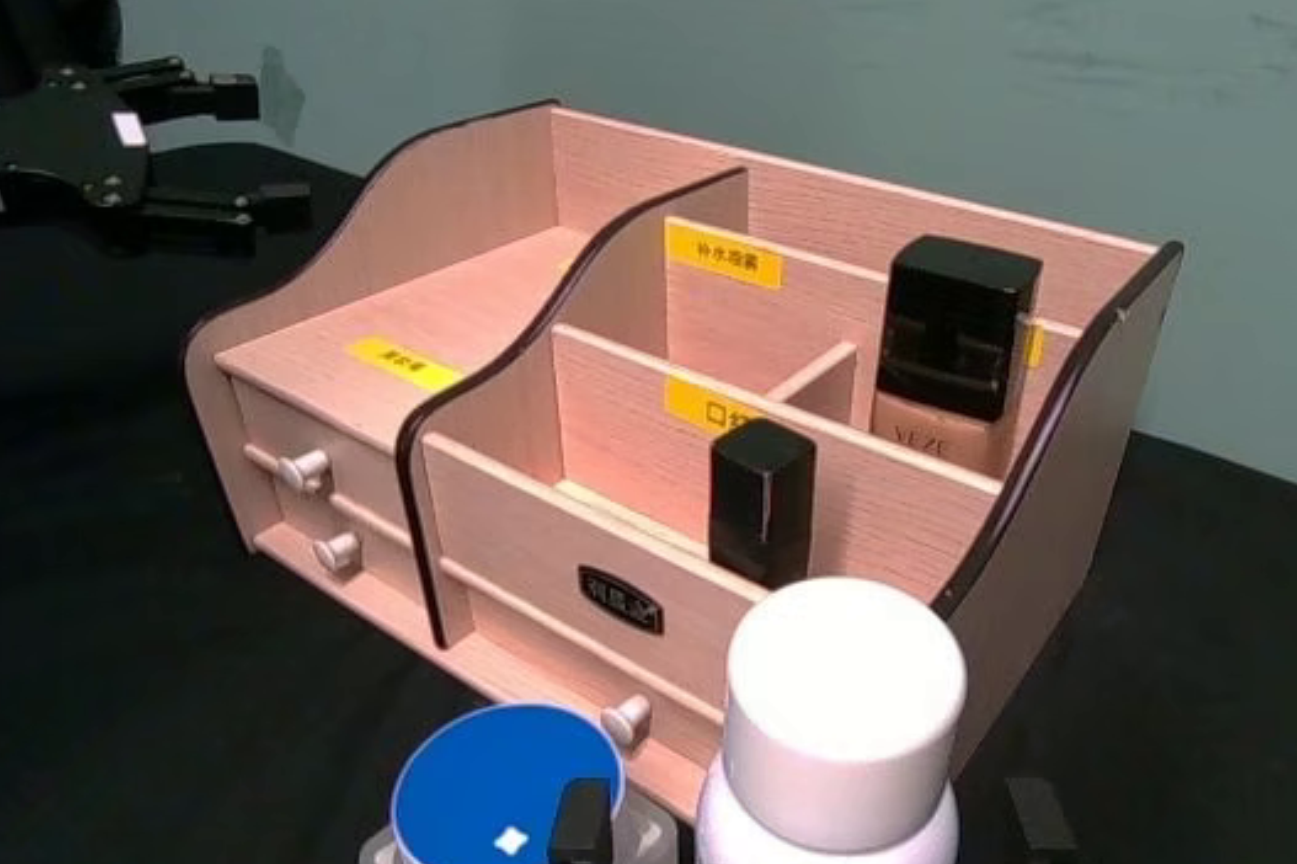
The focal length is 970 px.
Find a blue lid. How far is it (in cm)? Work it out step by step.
Pixel: (476, 803)
Endpoints: (416, 861), (587, 720)
Apparent size = √((587 − 416)² + (861 − 720)²) = 222 px
True size ≈ 5.1 cm
Depth = focal length × true size / apparent size = 970 × 5.1 / 222 = 22.3 cm
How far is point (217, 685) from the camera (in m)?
0.32
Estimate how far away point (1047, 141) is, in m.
0.45
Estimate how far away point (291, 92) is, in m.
0.77
